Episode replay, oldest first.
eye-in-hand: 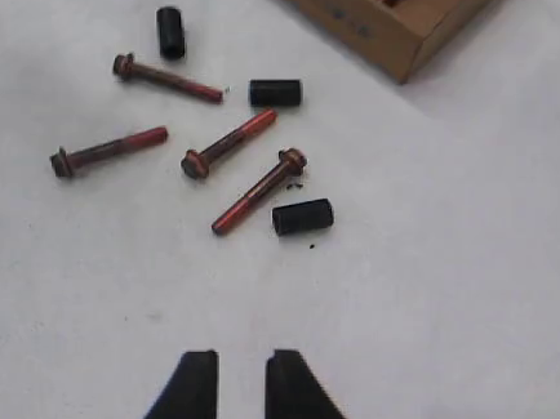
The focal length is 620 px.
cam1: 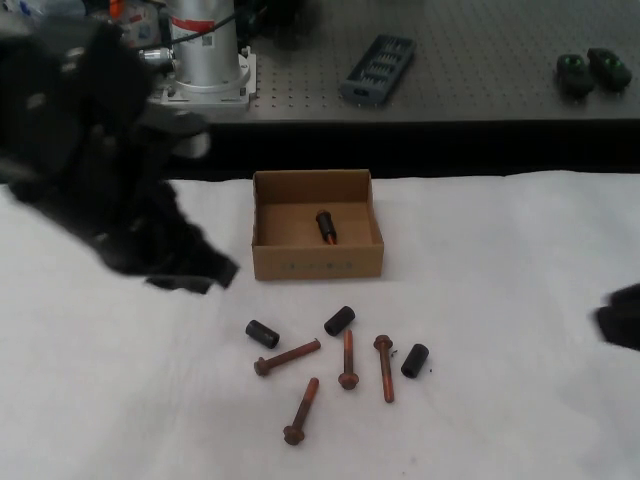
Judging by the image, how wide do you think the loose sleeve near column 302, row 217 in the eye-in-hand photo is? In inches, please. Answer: 0.7 in
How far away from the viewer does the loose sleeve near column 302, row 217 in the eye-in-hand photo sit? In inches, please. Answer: 14.9 in
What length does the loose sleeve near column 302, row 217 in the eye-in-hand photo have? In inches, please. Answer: 1.5 in
